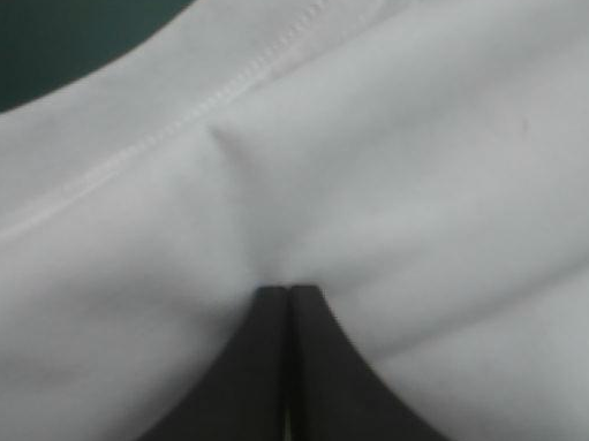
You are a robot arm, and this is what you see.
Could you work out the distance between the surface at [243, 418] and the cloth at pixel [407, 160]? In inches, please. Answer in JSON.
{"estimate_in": 3}
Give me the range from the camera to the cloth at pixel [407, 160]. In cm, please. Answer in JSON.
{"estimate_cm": 13}
